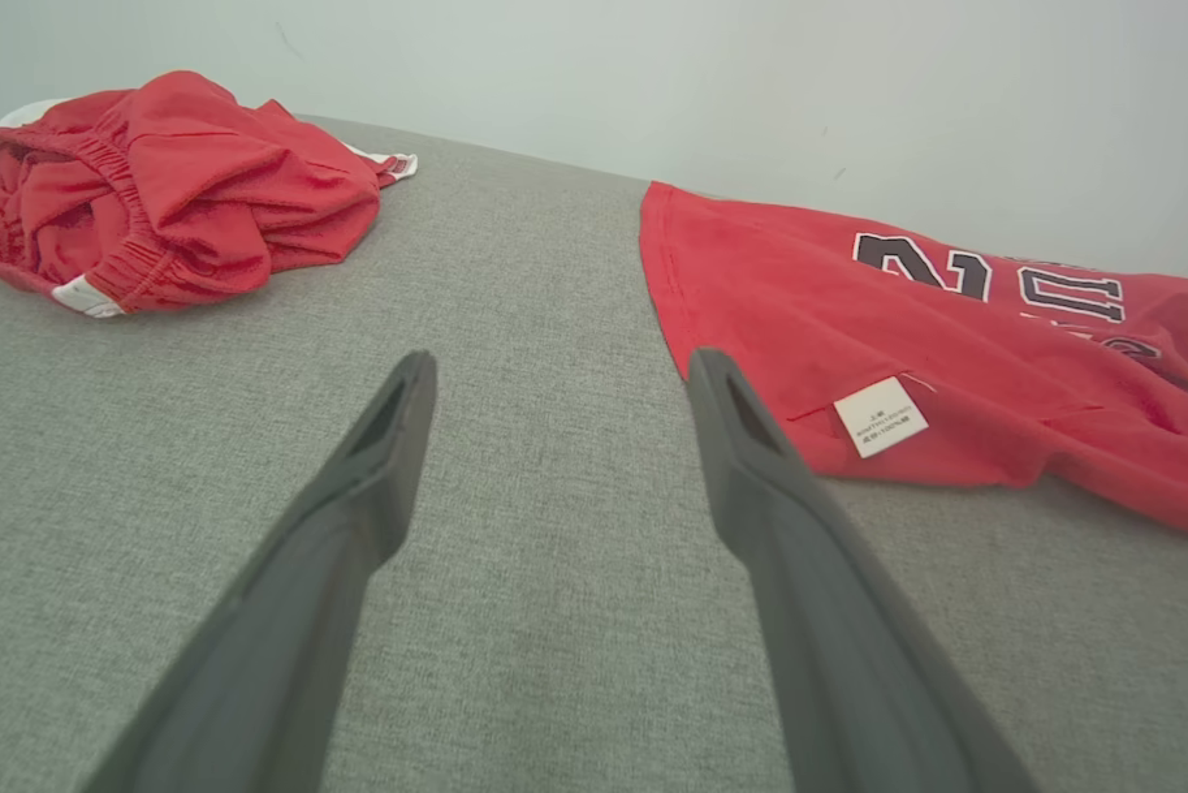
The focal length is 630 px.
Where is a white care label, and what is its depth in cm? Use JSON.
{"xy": [881, 417], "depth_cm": 23.4}
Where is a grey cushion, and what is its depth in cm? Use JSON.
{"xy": [13, 469], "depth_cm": 19.8}
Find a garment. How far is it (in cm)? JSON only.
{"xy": [134, 198], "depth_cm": 27.1}
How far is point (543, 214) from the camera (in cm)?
37.9
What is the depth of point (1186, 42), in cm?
54.7
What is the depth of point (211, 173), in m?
0.261
